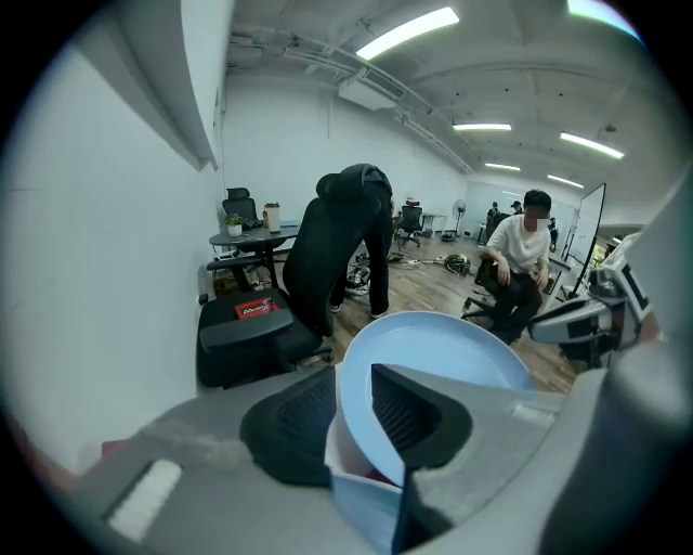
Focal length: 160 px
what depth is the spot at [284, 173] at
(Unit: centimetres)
about 218 centimetres
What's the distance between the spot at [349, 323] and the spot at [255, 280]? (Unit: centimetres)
about 109 centimetres
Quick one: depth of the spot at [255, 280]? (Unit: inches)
about 61 inches
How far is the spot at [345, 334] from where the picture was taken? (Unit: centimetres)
about 118 centimetres
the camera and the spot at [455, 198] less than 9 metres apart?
yes
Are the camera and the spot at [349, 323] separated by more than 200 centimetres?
no
